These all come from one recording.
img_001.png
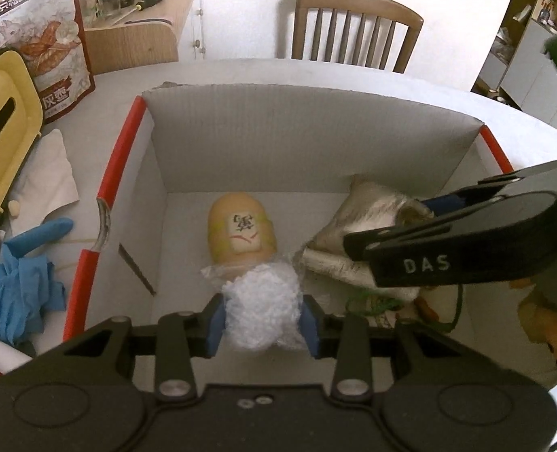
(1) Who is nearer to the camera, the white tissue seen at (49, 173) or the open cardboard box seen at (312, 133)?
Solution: the open cardboard box
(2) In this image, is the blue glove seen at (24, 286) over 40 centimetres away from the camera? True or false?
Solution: false
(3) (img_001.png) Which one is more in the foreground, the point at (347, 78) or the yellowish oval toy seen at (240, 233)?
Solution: the yellowish oval toy seen at (240, 233)
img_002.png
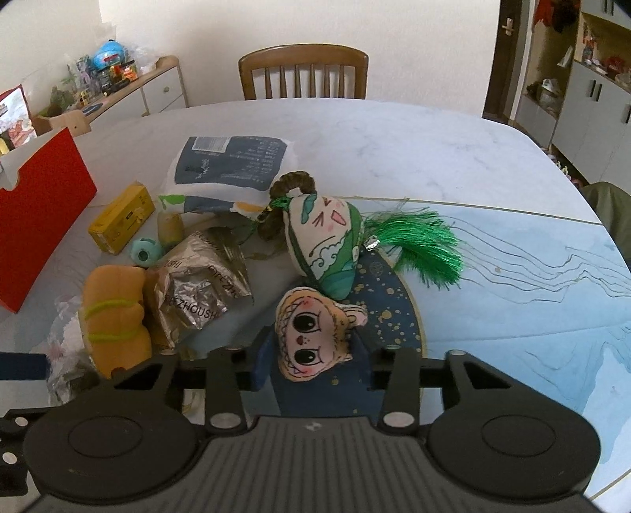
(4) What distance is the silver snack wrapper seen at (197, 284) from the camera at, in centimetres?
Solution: ~17.0 centimetres
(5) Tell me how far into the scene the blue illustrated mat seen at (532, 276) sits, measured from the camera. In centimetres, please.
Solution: ~19.9 centimetres
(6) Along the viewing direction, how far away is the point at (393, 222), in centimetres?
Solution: ~23.5 centimetres
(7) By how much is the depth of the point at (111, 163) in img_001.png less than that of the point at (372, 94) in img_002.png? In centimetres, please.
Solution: 85.2 centimetres
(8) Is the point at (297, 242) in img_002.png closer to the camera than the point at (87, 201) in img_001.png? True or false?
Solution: true
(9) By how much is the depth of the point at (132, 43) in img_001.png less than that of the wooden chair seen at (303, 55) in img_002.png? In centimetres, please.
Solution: 44.0 centimetres
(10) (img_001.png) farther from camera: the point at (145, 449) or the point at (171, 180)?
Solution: the point at (171, 180)
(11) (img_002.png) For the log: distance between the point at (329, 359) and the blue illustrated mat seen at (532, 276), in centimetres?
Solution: ~19.4 centimetres
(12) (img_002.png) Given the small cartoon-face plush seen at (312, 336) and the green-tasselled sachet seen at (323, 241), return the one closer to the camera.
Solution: the small cartoon-face plush
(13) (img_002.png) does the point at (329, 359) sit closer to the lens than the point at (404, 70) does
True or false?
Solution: true
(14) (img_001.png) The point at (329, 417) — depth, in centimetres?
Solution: ~5.2 centimetres
